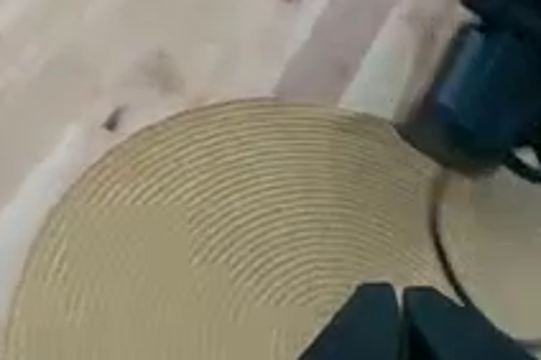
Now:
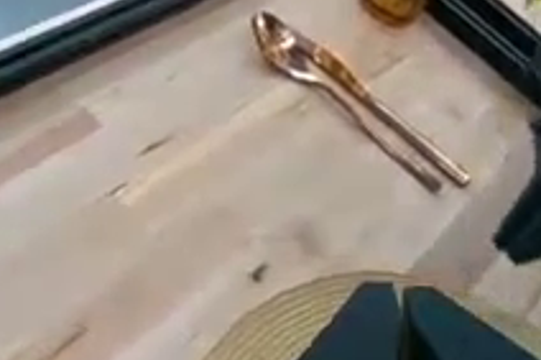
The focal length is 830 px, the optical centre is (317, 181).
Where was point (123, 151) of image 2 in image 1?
out of view
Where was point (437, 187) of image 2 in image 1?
out of view
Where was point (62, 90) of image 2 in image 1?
out of view
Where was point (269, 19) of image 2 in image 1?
out of view
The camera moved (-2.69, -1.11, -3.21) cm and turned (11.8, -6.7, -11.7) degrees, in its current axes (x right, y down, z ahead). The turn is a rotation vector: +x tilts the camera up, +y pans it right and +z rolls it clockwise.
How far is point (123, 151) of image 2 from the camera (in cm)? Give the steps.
In image 1: out of view, so can't triangulate
Depth ≈ 56.7 cm
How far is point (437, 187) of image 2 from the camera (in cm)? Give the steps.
In image 1: out of view, so can't triangulate
Depth ≈ 67.0 cm
